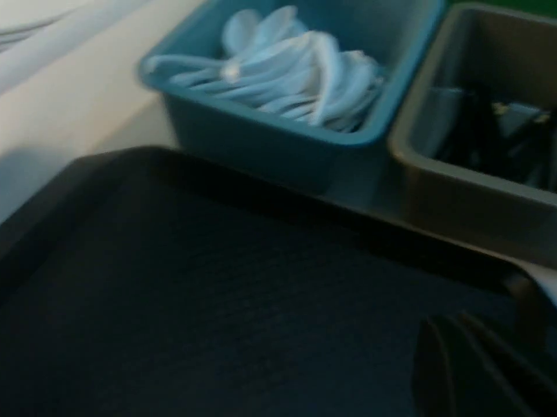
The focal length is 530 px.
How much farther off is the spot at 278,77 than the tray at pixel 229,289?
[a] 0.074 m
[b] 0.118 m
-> b
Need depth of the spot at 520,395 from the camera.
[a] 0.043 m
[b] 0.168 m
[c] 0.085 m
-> c
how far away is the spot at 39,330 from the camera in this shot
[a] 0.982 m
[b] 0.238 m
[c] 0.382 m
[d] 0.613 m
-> c
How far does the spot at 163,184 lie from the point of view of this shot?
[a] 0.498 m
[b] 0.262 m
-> a
